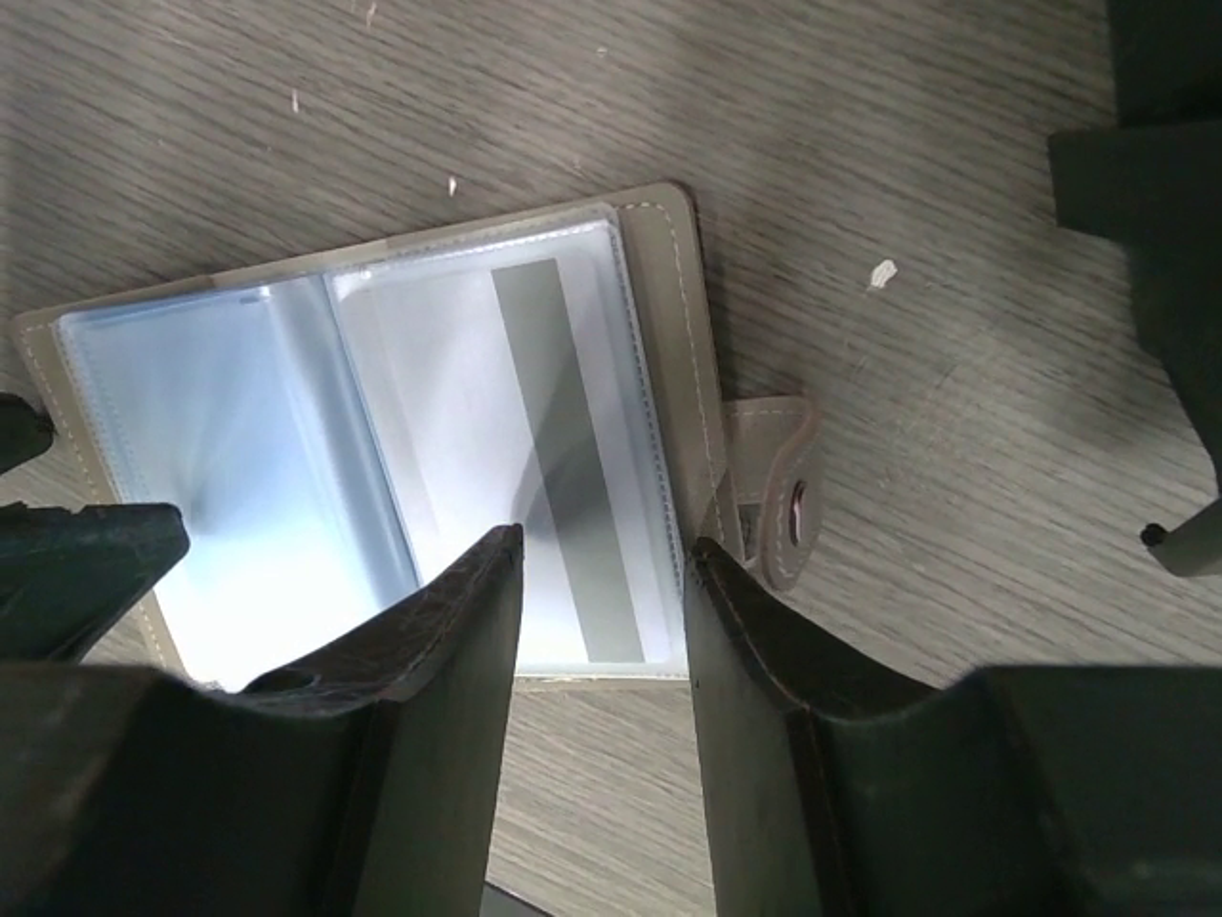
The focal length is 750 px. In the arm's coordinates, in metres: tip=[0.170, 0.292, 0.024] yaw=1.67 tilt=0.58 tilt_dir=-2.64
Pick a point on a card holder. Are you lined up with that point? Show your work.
Card holder: pixel (346, 411)
Where the gripper would land: (602, 543)
Gap right in the picture ~ -0.055 m
Gap up in the picture ~ 0.024 m
Picture right, in the arm's axes = (cos(yaw), sin(yaw)) = (cos(1.67), sin(1.67)) = (-0.099, 0.995)
Picture up, in the arm's axes = (-sin(yaw), cos(yaw)) = (-0.995, -0.099)
Move = gap right * picture right + gap up * picture up = -0.055 * (-0.099, 0.995) + 0.024 * (-0.995, -0.099) = (-0.018, -0.057) m
New position = tip + move = (0.170, 0.292) + (-0.018, -0.057) = (0.152, 0.235) m
Distance to move = sqrt((-0.018)**2 + (-0.057)**2) = 0.060 m
Lined up (within 0.02 m)? 0.060 >= 0.02, so no
